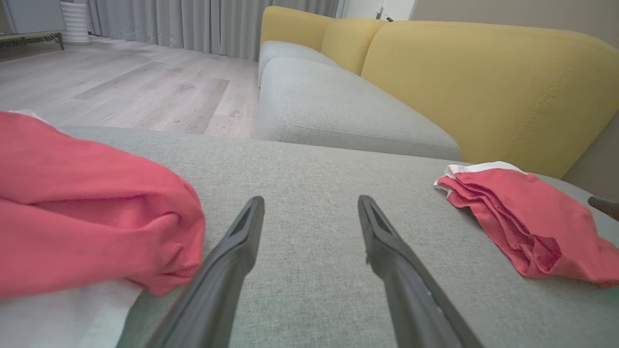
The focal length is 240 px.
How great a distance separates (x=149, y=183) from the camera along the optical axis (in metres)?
0.132

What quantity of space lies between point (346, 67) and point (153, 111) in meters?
1.256

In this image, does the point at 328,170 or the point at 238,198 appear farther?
the point at 328,170

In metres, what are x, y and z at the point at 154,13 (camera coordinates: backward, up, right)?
(-2.671, 2.012, -1.826)

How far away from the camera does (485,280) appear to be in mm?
185

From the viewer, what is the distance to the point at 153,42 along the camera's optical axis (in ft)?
9.222

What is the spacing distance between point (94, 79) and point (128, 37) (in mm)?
1868

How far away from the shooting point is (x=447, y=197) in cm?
27.9

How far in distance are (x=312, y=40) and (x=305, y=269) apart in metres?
2.765

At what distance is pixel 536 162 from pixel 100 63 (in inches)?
105.33

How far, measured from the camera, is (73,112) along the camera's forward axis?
3.443ft

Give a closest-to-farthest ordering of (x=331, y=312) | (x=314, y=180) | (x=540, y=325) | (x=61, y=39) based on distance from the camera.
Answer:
(x=331, y=312) → (x=540, y=325) → (x=314, y=180) → (x=61, y=39)

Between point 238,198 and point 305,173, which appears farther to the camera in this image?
point 305,173

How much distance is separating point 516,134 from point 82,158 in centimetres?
83.3

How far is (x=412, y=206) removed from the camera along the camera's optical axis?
253mm

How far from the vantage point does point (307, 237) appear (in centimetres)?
18.8

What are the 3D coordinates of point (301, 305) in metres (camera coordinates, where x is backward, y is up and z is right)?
(-0.143, -0.074, -0.005)

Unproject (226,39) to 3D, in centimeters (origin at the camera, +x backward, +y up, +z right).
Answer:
(-296.6, 185.3, -106.7)

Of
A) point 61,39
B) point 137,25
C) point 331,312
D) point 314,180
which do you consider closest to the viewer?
point 331,312

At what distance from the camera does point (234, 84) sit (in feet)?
6.435

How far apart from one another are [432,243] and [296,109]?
472mm

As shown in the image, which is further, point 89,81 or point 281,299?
point 89,81

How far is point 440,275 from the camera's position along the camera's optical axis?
0.596ft
